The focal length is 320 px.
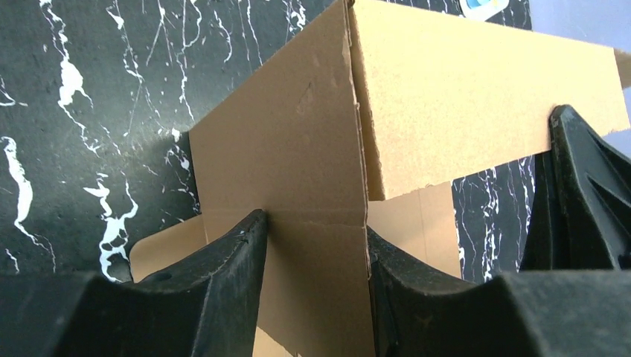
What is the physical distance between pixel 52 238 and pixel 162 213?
0.206ft

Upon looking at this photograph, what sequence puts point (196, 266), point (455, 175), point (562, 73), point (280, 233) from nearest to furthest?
point (196, 266) < point (455, 175) < point (280, 233) < point (562, 73)

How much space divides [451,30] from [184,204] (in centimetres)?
19.8

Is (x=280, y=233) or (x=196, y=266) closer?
(x=196, y=266)

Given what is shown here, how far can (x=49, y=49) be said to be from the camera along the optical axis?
192 mm

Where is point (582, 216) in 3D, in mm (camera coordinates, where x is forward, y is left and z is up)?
(156, -134, -17)

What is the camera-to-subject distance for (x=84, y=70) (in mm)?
202

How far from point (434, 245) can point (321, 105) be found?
340 mm

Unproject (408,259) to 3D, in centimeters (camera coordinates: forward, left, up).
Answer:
(9.3, -2.8, -2.2)

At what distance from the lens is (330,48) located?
9.9cm

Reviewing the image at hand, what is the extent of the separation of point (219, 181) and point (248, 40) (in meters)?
0.139

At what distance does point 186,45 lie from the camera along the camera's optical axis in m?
0.238

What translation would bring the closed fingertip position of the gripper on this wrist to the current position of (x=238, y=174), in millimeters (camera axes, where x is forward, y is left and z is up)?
(19, 35, 21)

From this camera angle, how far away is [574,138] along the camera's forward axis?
6.43 inches

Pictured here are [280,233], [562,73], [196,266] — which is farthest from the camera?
[562,73]

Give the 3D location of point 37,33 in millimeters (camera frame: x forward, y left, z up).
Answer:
(189, 162, 88)

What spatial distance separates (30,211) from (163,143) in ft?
0.279

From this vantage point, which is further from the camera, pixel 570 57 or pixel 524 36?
pixel 570 57

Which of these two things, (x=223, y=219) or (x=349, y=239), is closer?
(x=349, y=239)

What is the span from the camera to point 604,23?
0.541 m

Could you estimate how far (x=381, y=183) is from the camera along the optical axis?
0.094 metres

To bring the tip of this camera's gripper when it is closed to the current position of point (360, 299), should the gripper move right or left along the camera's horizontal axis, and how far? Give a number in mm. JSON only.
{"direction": "right", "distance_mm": 19}

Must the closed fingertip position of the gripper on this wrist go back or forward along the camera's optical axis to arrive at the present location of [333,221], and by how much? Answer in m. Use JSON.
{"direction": "back", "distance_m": 0.041}

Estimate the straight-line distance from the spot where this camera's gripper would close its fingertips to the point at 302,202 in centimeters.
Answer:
2.9

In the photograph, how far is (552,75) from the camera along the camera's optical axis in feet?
0.569

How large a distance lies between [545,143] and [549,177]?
0.77 inches

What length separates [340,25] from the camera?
95 mm
